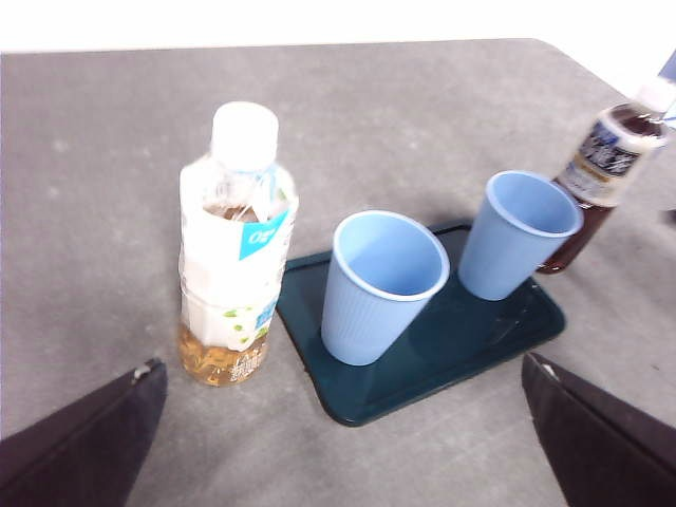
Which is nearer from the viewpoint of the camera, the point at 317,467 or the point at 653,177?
the point at 317,467

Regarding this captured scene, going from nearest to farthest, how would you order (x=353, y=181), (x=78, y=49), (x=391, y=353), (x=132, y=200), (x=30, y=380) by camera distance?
(x=30, y=380) → (x=391, y=353) → (x=132, y=200) → (x=353, y=181) → (x=78, y=49)

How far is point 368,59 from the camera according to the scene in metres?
0.78

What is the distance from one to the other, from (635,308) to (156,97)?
59.9 centimetres

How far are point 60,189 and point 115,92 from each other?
177 millimetres

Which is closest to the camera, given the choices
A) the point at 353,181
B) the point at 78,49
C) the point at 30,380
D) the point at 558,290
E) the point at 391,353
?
the point at 30,380

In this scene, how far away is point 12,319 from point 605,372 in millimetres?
504

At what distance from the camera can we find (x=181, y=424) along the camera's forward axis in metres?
0.33

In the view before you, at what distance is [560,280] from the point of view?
525mm

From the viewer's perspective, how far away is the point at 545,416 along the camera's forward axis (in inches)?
4.24

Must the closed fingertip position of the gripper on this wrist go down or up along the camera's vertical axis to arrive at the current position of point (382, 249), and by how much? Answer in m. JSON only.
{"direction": "up", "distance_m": 0.033}

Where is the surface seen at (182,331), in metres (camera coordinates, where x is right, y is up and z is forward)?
(-0.113, -0.053, 0.333)

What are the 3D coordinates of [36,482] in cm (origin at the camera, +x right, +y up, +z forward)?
(-5.0, -3.7, 7.8)

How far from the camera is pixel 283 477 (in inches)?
12.81

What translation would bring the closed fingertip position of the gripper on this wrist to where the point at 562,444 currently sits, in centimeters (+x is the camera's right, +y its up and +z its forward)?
(4.5, -1.0, -2.2)

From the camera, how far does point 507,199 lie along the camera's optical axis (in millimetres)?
455

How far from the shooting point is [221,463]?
323mm

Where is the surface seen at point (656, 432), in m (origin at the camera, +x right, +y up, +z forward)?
(0.053, -0.030, 0.082)

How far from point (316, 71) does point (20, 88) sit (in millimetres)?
377

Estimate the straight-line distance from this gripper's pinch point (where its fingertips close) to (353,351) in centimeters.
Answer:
25.5

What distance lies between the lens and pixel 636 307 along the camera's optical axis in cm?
52.4

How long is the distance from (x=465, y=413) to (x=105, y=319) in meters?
0.29

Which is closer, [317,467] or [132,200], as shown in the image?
[317,467]

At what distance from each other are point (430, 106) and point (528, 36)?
18.18 inches

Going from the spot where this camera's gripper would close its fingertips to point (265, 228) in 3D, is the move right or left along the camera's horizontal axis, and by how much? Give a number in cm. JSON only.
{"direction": "left", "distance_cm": 4.3}

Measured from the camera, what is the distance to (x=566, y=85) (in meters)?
0.89
